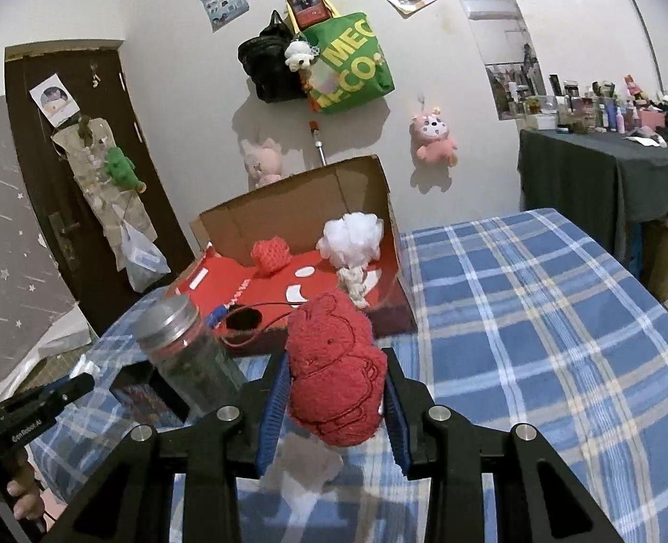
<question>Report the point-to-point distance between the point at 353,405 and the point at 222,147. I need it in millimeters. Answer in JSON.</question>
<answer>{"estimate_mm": 1490}</answer>
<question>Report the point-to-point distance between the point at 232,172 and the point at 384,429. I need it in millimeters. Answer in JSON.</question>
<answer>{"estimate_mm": 1427}</answer>
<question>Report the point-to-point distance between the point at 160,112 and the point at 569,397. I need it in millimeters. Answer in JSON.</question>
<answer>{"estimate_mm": 1815}</answer>
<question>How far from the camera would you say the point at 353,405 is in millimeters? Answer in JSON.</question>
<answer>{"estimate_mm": 87}</answer>
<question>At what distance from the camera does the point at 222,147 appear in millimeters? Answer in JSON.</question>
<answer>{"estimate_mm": 1302}</answer>
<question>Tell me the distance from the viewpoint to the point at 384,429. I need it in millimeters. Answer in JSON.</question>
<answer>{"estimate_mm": 192}</answer>
